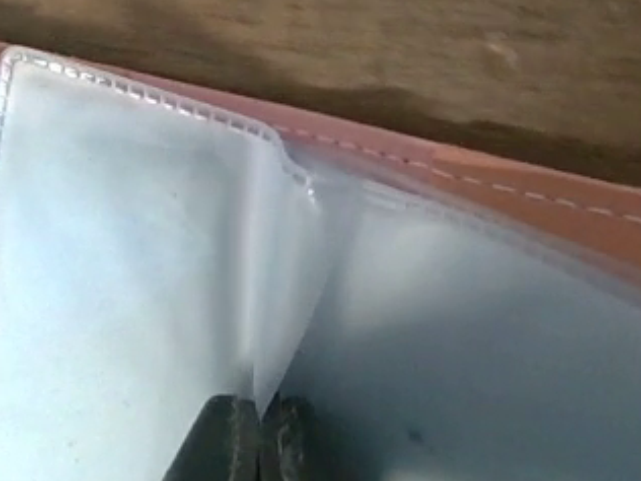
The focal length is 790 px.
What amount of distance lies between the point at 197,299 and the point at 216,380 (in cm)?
1.0

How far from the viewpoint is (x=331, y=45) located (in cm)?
9.0

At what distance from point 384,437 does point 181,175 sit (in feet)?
0.121

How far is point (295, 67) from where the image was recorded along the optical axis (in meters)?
0.093

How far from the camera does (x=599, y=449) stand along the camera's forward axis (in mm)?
81

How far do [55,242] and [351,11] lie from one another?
48mm

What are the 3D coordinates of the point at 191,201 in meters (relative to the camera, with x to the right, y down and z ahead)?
(-0.015, -0.005, 0.092)

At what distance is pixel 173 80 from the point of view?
3.95 inches

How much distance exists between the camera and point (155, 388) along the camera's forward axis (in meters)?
0.099

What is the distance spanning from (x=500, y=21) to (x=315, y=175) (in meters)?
0.025

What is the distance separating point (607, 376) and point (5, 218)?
7.5cm

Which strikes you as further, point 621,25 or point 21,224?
point 21,224

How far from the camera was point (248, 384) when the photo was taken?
0.309 ft

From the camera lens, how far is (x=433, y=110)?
8.6cm

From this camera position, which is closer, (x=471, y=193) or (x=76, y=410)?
(x=471, y=193)

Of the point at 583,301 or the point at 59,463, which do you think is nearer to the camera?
the point at 583,301

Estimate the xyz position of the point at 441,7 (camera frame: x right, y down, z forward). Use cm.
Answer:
(1.3, -2.5, 8.4)

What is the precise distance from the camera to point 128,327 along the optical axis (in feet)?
0.324

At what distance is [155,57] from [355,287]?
0.041m

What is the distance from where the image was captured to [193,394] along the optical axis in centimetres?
9.8

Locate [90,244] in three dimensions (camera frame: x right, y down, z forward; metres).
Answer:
(-0.029, 0.000, 0.098)
